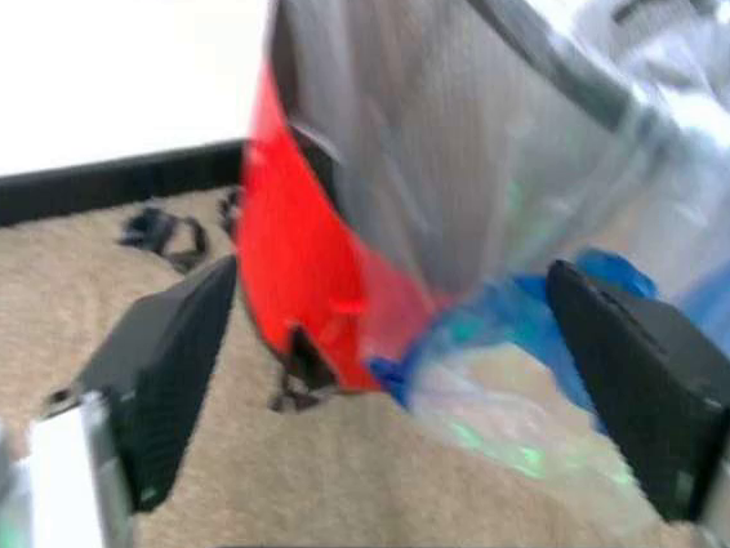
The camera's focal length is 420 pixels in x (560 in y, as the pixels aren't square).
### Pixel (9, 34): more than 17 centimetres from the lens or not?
yep

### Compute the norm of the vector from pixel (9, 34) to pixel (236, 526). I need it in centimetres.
roughly 39.0 centimetres

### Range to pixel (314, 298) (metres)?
roughly 0.258 metres

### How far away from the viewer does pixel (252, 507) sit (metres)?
roughly 0.363 metres

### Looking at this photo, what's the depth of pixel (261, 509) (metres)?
roughly 0.362 metres

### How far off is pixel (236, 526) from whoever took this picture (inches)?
roughly 13.9 inches

